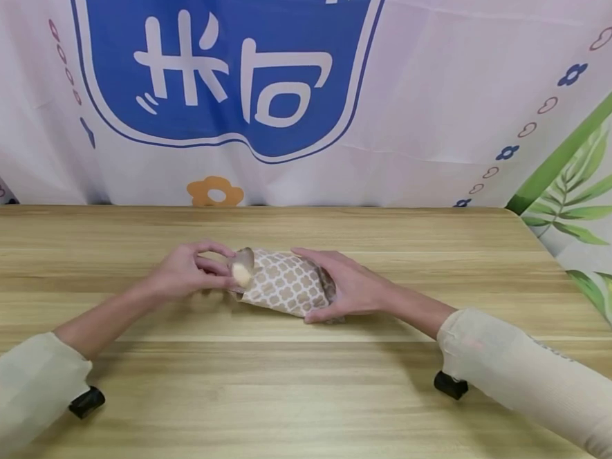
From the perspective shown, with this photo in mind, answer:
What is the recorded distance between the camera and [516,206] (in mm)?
761

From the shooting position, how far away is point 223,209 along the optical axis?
62.0 cm

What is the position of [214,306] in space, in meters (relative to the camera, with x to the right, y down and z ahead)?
(-0.131, 0.123, 0.466)

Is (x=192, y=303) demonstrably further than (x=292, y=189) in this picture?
No

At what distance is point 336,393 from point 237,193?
393mm

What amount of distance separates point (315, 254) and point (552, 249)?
0.443m

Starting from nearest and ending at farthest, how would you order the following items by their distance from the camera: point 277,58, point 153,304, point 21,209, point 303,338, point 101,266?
point 153,304
point 277,58
point 303,338
point 101,266
point 21,209

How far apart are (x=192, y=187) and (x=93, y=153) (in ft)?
0.566

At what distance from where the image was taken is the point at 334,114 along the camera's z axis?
51.8cm

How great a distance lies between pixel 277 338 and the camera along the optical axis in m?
0.444

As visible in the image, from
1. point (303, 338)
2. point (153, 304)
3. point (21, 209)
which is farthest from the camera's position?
point (21, 209)

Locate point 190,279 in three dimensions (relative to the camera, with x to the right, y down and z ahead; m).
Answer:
(-0.139, 0.067, 0.386)

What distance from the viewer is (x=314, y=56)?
0.422 metres

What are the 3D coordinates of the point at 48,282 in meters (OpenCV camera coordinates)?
(-0.389, 0.089, 0.461)

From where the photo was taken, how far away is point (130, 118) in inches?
18.01

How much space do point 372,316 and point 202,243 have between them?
264 millimetres

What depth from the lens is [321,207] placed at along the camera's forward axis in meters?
0.659

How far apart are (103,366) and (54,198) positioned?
0.371 meters

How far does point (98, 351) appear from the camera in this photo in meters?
0.326

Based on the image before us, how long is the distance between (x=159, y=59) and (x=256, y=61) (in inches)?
4.85

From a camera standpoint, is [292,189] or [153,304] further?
[292,189]

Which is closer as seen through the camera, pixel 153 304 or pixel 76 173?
pixel 153 304

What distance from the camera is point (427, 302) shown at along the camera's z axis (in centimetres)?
41.5
